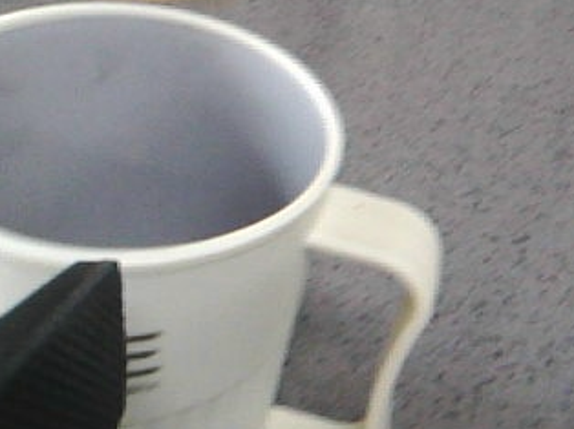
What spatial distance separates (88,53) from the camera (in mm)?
206

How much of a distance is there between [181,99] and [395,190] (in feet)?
0.41

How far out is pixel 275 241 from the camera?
160mm

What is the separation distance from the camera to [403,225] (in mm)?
179

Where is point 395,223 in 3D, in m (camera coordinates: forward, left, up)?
(0.179, -0.022, -0.002)

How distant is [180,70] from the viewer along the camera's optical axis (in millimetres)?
210

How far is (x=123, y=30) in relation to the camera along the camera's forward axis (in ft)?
0.68

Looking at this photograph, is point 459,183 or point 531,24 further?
point 531,24

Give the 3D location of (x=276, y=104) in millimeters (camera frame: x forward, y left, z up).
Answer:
(199, 2, 24)

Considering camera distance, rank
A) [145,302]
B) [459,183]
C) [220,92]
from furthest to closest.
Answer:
[459,183] → [220,92] → [145,302]

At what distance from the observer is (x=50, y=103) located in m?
0.21

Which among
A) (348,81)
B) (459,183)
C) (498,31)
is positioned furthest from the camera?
(498,31)

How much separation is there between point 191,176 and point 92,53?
0.04 metres

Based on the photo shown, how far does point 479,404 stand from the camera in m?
0.26

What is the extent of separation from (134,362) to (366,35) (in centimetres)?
27.1

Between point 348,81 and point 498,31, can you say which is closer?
point 348,81

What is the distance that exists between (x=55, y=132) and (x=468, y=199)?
0.16 metres

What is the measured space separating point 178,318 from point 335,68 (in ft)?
0.78

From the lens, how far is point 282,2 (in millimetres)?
416

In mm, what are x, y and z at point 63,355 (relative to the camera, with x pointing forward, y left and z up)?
(99, 23, -14)

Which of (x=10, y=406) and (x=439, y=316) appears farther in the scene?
(x=439, y=316)

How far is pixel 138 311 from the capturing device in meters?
0.15

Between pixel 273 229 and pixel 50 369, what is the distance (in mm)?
65
